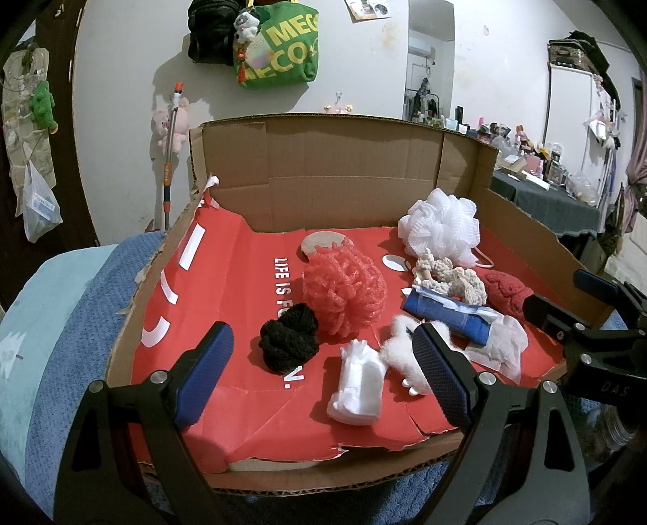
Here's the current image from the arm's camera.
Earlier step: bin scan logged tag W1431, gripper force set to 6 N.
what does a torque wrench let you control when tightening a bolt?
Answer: the tightening torque
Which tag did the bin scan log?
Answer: W1431
Tell me how far into the scene the cardboard box at (x=336, y=174) sits, measured from the camera.
Answer: About 27.0 cm
Estimate how far from the lens the black yarn ball at (x=288, y=343) is.
Answer: About 13.9 cm
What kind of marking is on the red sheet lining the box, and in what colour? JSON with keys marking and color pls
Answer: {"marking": "printed lettering", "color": "white"}
Now find how far the dark red knit toy at (x=508, y=291) is from the white bath pouf at (x=443, y=226).
Answer: About 9.2 cm
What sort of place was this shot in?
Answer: a cluttered bedroom
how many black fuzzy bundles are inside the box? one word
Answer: One
What's the camera depth reading for the white bath pouf at (x=443, y=226)?
Answer: About 22.8 cm
